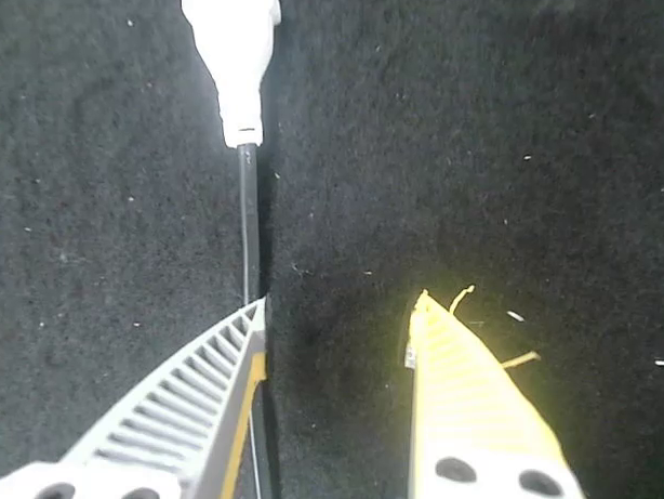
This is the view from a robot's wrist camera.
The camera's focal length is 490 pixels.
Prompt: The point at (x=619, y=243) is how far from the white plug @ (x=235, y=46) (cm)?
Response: I get 11.3 centimetres.

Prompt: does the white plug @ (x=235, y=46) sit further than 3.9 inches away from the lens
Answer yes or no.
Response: Yes.

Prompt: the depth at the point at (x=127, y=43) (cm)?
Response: About 13.9 centimetres from the camera.

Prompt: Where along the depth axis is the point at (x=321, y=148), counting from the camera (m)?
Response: Somewhere near 0.136 metres.

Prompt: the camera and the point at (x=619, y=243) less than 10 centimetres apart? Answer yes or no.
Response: No.

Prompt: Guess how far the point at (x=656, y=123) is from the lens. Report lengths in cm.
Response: Its depth is about 13.2 centimetres.

